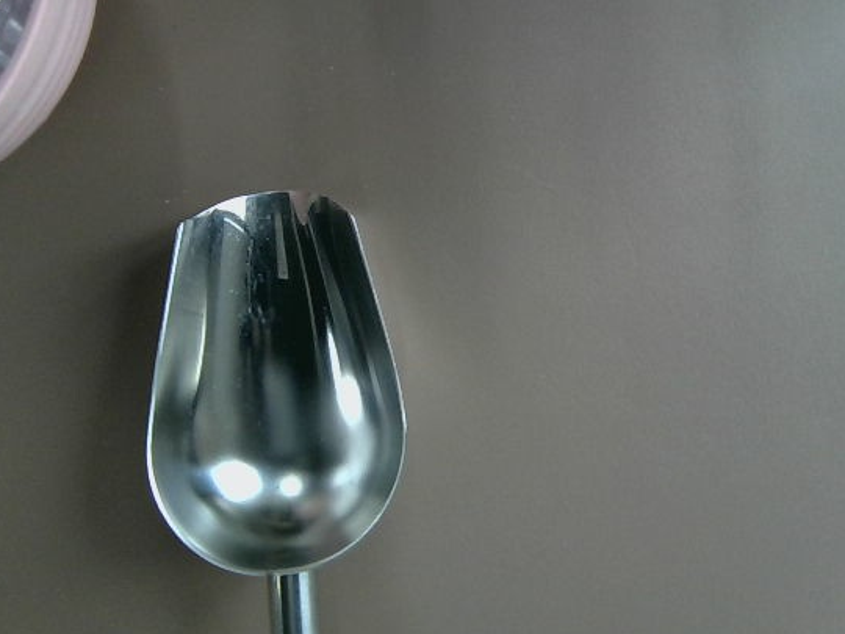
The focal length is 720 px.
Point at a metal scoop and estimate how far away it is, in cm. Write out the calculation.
Pixel: (276, 439)
Endpoints: (264, 573), (298, 193)
Span in pixels = √((298 − 264)² + (573 − 193)²) = 382 px
Physical span ≈ 15.2 cm
Distance = focal length × physical span ÷ span in pixels = 720 × 15.2 ÷ 382 = 28.6 cm
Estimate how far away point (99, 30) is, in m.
0.300
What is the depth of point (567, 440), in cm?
32.1
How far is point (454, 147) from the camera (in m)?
0.312
